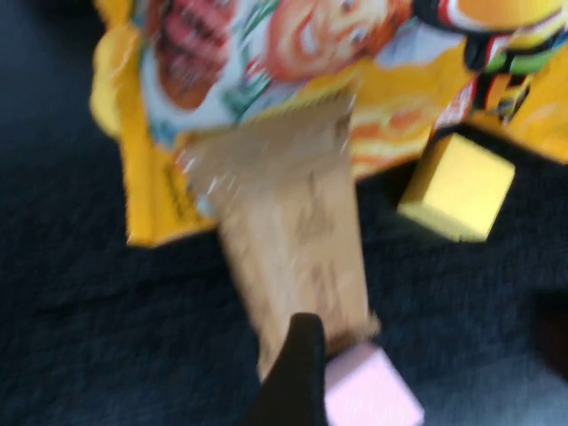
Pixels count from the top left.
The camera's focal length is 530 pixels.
- Check: point (207, 346) nearer than 200 millimetres to camera? (yes/no)
= no
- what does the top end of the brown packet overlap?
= the shiny yellow printed bag
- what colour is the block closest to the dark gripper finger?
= pink
- Depth order question: does the brown packet located at (293, 240) come after point (171, 367) going away from the camera? (yes/no)
= no
- Range to point (35, 156) (millimetres)? Number only.
= 262
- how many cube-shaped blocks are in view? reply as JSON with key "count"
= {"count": 2}
- What is the Euclidean distance between the brown packet located at (293, 240) and point (171, 367) (millimetres)? Number only.
= 100
